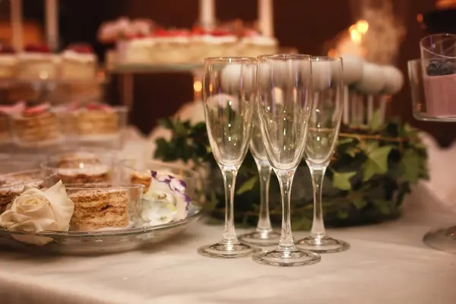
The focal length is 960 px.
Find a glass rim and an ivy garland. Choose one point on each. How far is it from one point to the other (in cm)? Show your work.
Glass rim: at (102, 186), depth ≈ 108.1 cm
Ivy garland: at (346, 178), depth ≈ 116.2 cm
Difference in the image plane ≈ 28.4 cm
Depth difference = 116.2 − 108.1 = 8.1 cm
Straight-line distance = √(difference in the image plane² + depth difference²) = √(28.4² + 8.1²) = 29.5 cm
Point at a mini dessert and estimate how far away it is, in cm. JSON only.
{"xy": [99, 209], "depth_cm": 103.7}
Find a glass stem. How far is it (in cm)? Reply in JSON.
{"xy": [286, 210], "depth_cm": 100.5}
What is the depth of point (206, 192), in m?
1.262
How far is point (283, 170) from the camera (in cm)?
98.6
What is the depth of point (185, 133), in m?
1.267
